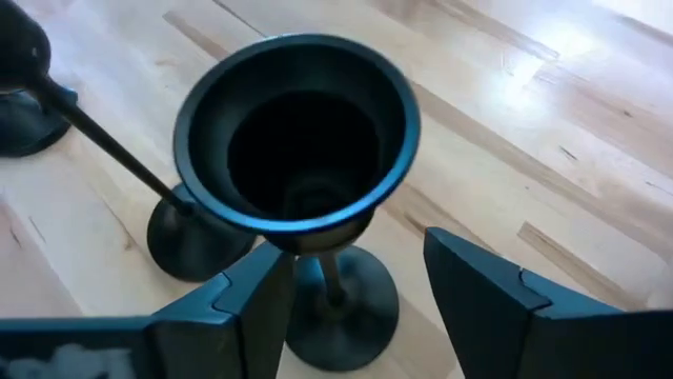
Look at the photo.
<question>What side-to-side motion aligns the claw with the stand @ (x=344, y=316)?</question>
<answer>6 mm to the left</answer>
<question>Relative to where the hand is now, is the black candle holder @ (x=298, y=126) left or right?</question>
<answer>Left</answer>
<question>Robot, how far forward along the tool axis is the stand @ (x=344, y=316) from your fingertips?</question>
<answer>52 mm</answer>
<question>Along the gripper's own up/down axis, how far is the stand @ (x=344, y=316) from the gripper's pointing line?</question>
<answer>73 mm down</answer>
<question>Vertical misalignment, gripper frame, to the black candle holder @ (x=298, y=126): how much and which way?</question>
<answer>43 mm up</answer>
